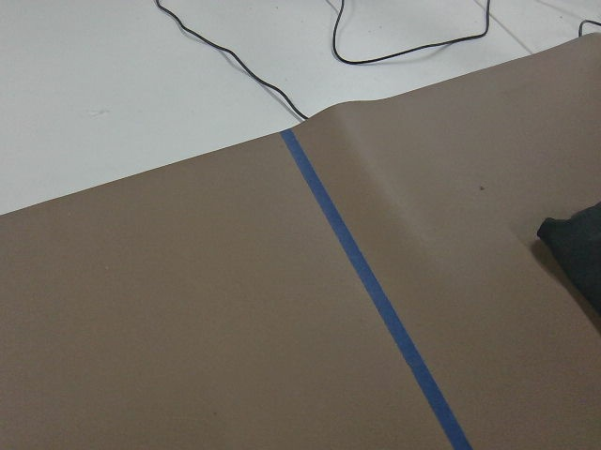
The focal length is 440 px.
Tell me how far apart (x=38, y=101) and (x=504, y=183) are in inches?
20.63

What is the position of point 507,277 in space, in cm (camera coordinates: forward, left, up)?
(30.8, -14.6, -3.6)

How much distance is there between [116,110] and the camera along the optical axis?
522 mm

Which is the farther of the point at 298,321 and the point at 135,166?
the point at 135,166

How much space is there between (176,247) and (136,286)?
3.7 centimetres

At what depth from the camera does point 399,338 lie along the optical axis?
28.4 cm

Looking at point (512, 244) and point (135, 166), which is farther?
point (135, 166)

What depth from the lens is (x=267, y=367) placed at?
27.3 centimetres

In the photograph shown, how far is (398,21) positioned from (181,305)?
536 mm

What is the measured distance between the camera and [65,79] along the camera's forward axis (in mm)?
546

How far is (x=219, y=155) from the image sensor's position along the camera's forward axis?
0.358 meters

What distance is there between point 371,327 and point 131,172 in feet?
1.058

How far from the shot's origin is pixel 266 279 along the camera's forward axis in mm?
303

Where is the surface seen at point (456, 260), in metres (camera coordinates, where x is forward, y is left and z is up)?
(0.314, -0.112, -0.023)

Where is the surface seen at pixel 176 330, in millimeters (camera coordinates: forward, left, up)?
(284, 81, -67)

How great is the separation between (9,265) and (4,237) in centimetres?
2.5

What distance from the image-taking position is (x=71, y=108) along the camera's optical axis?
0.521 metres

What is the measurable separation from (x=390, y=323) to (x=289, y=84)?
14.57 inches

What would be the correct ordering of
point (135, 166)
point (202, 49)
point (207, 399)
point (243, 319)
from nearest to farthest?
point (207, 399) → point (243, 319) → point (135, 166) → point (202, 49)

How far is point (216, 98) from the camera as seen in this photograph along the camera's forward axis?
1.766ft

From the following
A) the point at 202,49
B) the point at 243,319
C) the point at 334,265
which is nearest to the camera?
the point at 243,319

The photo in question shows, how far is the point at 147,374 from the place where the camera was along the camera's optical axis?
26.9 cm

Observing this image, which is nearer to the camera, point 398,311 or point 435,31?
point 398,311
